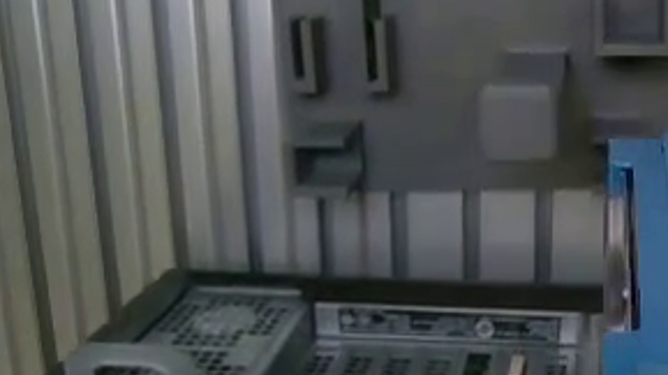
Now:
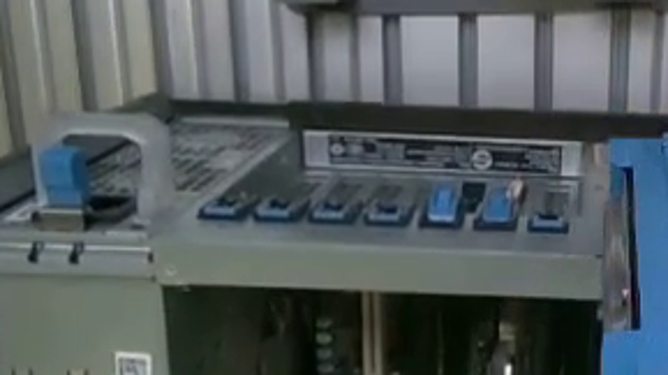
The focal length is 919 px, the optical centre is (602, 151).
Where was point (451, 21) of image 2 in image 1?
[455, 197]
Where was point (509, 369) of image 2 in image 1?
out of view
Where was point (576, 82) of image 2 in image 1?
[574, 252]
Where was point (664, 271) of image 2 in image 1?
moved
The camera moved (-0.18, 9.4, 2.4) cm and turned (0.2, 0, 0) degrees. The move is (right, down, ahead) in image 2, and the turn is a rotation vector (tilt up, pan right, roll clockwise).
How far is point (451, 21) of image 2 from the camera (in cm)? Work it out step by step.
Match in image 1: (455, 197)
Lens distortion: small
Corrected for the turn = (455, 197) rotated by (-0.2, 0, 0) degrees = (455, 200)
Shift in y = 200 − 21 = 179 px
Pixels from centre = 200 − 151 = 49 px
Depth = (focal length × move down − pixels from centre × move ahead) ÷ shift = (919 × 9.4 − 49 × 2.4) ÷ 179 = (8638.6 − 117.6) ÷ 179 = 8521 ÷ 179 = 47.6 cm
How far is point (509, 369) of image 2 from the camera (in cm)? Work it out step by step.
Match in image 1: out of view, so can't triangulate
Estimated depth ≈ 43.3 cm
